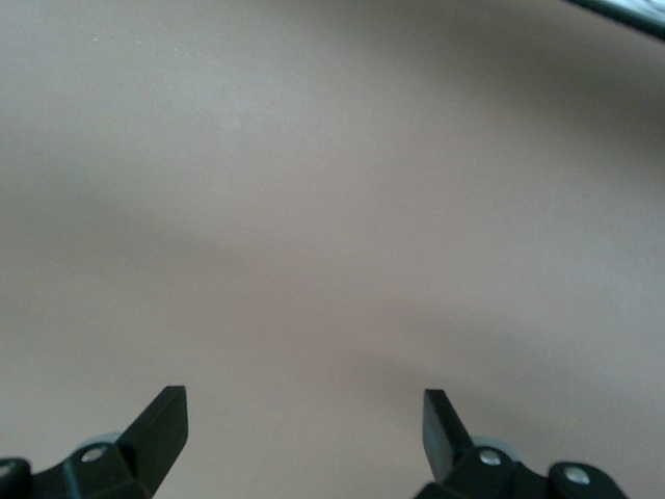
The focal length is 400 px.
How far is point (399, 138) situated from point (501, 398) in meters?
0.318

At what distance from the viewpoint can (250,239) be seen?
47.1cm

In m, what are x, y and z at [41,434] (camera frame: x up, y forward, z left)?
(-0.243, 0.530, 0.391)

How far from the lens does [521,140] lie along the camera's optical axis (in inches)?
16.83

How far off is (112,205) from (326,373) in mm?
329

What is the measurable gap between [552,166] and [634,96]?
0.105m

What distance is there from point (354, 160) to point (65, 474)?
0.393 m

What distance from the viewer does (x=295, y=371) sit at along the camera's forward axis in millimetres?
483

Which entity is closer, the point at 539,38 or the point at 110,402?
the point at 539,38

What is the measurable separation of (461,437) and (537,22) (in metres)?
0.450

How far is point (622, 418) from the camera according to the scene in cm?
44.9

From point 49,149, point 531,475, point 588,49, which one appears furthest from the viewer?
point 49,149

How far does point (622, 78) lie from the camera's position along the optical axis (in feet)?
1.346

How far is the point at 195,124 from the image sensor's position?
46.3cm

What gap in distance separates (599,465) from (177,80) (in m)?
0.655

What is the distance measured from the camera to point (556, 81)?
0.417 m

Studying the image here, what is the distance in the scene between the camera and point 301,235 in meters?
0.465

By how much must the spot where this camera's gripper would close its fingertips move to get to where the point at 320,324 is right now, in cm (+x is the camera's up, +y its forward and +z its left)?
(-2.7, 31.0, 0.6)

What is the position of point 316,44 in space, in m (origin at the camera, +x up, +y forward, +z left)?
(0.227, 0.438, 0.021)

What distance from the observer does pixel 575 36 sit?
41.0 cm

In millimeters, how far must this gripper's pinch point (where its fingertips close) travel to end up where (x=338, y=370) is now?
325

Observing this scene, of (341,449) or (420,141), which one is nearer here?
(420,141)

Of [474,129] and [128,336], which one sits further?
[128,336]

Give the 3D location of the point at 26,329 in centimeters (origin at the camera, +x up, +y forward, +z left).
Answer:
(-10.1, 51.5, 40.0)

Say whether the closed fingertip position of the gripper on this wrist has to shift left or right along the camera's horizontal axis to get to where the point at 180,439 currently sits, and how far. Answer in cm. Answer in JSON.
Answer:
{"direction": "left", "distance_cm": 4.5}

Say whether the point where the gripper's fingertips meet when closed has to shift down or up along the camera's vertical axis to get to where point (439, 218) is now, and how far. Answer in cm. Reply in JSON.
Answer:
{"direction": "up", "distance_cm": 9.6}

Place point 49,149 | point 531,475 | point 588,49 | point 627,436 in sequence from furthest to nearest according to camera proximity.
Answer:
point 49,149 → point 627,436 → point 588,49 → point 531,475
